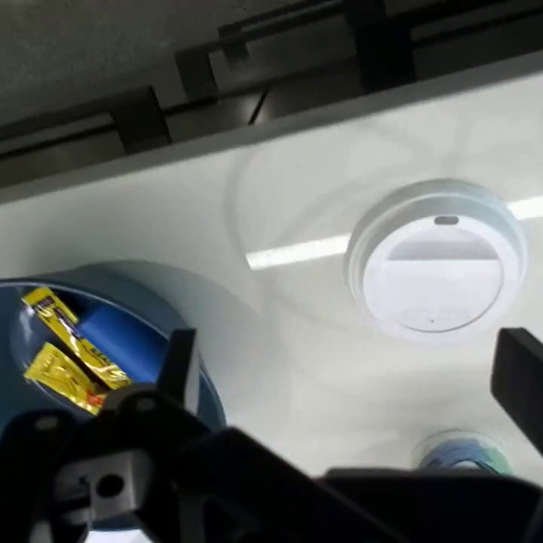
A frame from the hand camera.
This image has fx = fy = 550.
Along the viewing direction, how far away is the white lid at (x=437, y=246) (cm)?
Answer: 28.1 centimetres
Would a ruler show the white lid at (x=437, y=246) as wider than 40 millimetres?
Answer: yes
